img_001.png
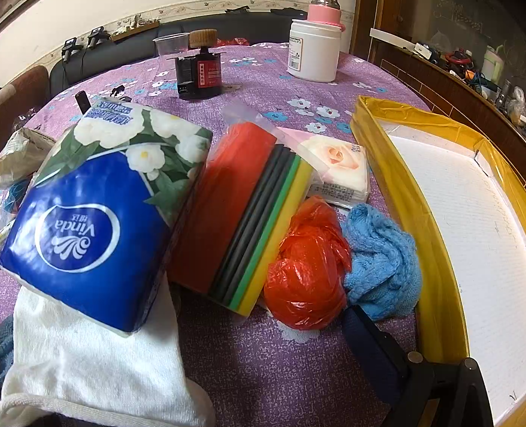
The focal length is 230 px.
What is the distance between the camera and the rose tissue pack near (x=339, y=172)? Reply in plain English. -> The camera is 146 mm from the rose tissue pack near (x=339, y=172).
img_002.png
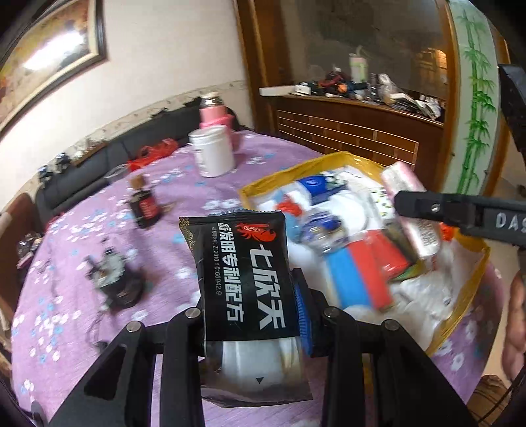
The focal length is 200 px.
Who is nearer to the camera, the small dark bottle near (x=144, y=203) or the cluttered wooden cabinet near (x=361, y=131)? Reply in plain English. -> The small dark bottle, by the look of it.
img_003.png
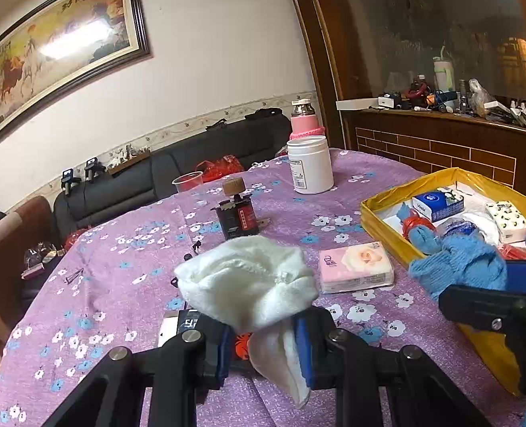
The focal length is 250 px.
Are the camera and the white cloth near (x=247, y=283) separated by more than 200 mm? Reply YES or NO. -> NO
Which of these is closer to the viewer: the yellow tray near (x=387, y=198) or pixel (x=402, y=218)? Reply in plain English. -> Pixel (x=402, y=218), by the look of it.
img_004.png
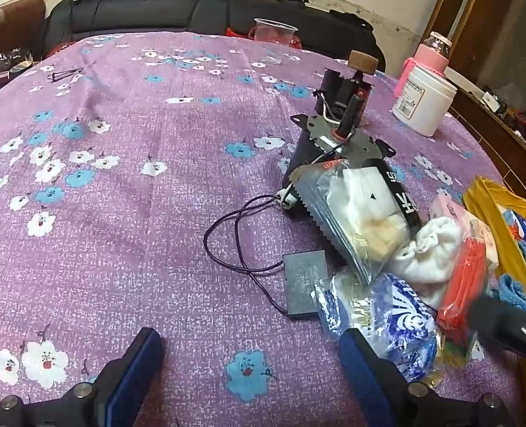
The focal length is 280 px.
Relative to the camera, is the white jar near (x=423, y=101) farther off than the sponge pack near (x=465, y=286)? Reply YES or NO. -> YES
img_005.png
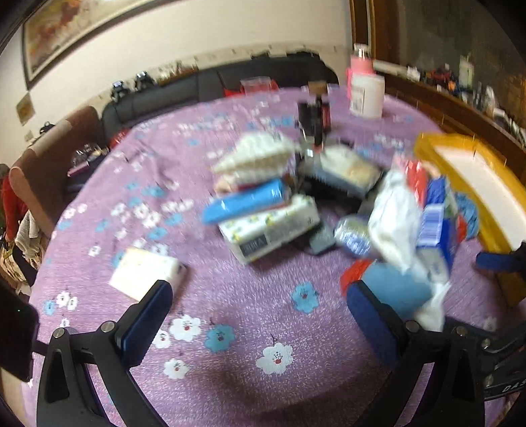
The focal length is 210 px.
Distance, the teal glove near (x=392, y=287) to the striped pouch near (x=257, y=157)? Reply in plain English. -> Straight line: 131 mm.
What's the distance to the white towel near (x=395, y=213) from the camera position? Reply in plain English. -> Approximately 121 mm.
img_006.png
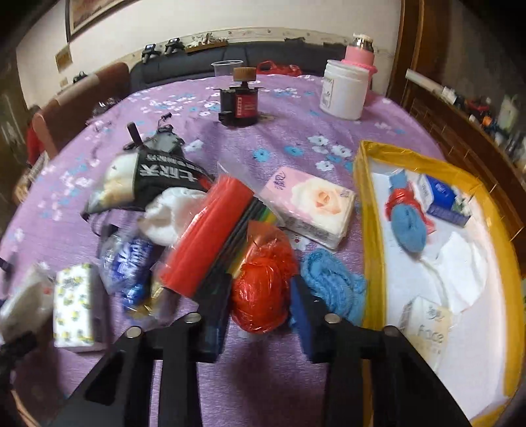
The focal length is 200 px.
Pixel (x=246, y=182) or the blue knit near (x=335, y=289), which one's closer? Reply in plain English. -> The blue knit near (x=335, y=289) is in front.
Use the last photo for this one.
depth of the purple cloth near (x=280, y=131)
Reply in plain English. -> 270 mm, roughly.
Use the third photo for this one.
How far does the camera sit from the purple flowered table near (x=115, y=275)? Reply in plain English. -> 376 mm or so.
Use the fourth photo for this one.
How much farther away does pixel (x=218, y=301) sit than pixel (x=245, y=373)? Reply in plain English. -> 23 mm behind.
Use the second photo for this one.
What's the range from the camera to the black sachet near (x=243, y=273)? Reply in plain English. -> Around 93 mm.
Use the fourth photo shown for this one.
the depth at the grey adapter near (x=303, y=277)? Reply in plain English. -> The depth is 139 mm.
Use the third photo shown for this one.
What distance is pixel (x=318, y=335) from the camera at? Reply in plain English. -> Depth: 79 mm.
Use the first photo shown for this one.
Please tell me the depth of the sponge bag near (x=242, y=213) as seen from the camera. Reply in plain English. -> Around 97 mm.
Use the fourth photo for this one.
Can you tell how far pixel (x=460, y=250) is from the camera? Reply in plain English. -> I'd say 159 mm.
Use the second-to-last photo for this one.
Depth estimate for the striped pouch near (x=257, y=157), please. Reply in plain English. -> 150 mm, roughly.
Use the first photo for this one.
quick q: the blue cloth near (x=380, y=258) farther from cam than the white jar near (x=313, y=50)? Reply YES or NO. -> NO
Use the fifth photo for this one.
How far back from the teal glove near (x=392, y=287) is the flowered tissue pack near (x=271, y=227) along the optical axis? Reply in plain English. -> The gap is 44 mm.
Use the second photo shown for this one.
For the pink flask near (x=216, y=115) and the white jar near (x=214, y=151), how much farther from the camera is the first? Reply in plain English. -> Approximately 69 mm.
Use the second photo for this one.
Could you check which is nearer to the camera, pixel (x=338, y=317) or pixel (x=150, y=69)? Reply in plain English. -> Closer: pixel (x=338, y=317)
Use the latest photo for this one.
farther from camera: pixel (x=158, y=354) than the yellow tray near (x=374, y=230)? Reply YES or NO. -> NO
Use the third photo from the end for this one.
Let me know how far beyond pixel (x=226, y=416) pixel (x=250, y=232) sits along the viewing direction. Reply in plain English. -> About 75 mm.
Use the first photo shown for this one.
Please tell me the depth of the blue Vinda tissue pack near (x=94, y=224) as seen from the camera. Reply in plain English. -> Estimated at 49 mm.
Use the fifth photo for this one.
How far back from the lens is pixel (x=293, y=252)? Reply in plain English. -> Pixel (x=293, y=252) sits about 181 mm away.
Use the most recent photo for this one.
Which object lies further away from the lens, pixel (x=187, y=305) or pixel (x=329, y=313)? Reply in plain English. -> Pixel (x=187, y=305) is further.
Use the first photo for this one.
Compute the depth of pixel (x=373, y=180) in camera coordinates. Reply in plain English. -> It's roughly 180 mm from the lens.
